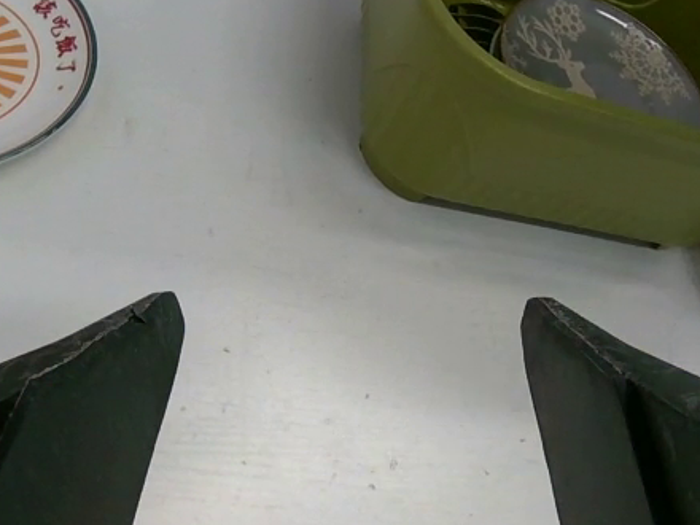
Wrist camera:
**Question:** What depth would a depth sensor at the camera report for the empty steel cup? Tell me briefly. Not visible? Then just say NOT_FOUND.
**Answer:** NOT_FOUND

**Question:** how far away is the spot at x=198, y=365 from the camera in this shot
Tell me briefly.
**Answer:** Close to 38.3 cm.

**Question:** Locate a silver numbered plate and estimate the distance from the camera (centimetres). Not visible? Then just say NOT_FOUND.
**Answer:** NOT_FOUND

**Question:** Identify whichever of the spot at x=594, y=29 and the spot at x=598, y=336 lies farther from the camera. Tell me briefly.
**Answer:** I'd go with the spot at x=594, y=29.

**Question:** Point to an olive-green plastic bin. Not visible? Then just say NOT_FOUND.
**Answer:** x=511, y=139

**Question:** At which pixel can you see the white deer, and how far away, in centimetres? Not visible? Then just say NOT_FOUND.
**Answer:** x=576, y=78, 53.1 cm

